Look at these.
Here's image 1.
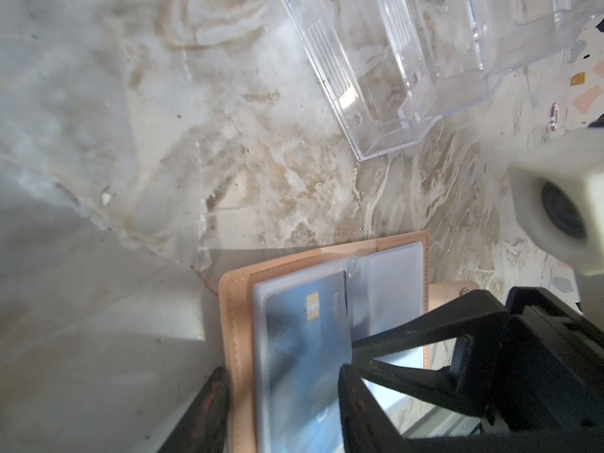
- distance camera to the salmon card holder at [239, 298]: 9.4 cm
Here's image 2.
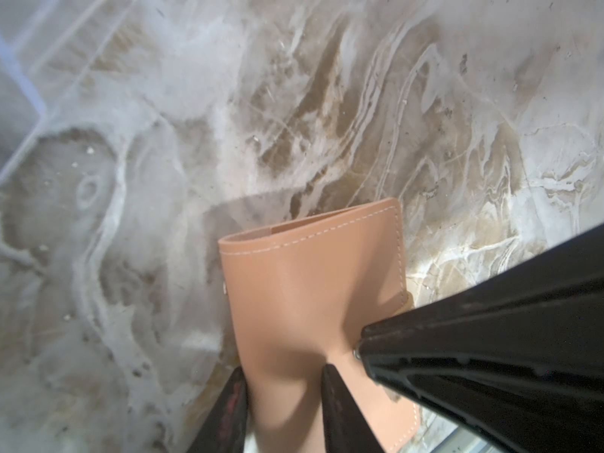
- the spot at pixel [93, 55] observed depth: 6.8 cm
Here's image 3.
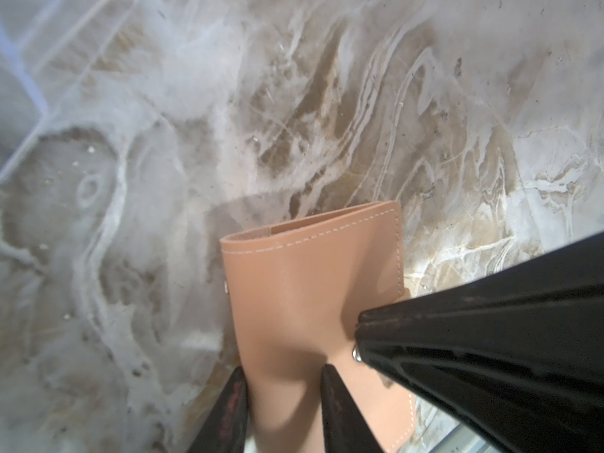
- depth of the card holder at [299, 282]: 8.1 cm
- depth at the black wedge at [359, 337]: 8.7 cm
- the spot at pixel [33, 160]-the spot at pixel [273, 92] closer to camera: the spot at pixel [33, 160]
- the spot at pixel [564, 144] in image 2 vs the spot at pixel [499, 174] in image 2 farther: the spot at pixel [564, 144] in image 2
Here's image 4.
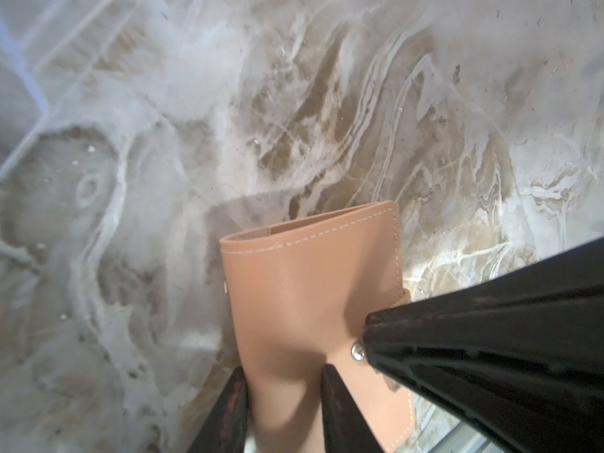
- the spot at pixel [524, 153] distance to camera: 19.1 cm
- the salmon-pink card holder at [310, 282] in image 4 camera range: 8.3 cm
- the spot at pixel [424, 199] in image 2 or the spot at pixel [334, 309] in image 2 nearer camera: the spot at pixel [334, 309] in image 2
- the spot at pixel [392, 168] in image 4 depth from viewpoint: 12.8 cm
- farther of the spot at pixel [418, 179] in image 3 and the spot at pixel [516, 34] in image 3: the spot at pixel [516, 34] in image 3
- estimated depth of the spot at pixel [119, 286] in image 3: 7.3 cm
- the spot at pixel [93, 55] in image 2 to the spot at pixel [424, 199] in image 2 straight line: 14.2 cm
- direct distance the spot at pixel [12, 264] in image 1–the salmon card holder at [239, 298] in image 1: 6.5 cm
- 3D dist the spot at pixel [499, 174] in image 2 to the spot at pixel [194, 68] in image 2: 17.9 cm
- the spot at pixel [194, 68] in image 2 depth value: 8.0 cm
